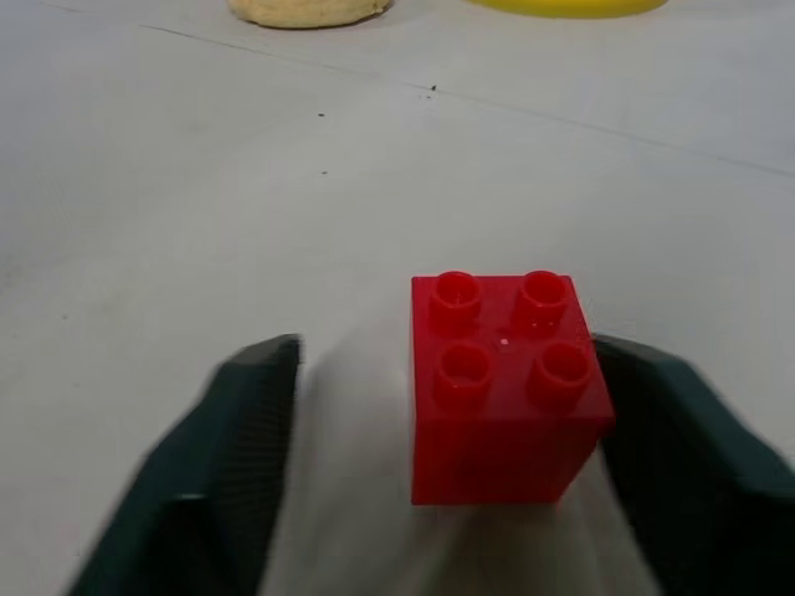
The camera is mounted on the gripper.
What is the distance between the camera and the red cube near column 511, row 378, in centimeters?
Maybe 7.9 centimeters.

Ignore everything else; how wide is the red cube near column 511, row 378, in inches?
The red cube near column 511, row 378: about 1.2 inches.

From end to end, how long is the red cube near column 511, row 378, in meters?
I'd put the red cube near column 511, row 378 at 0.044 meters.

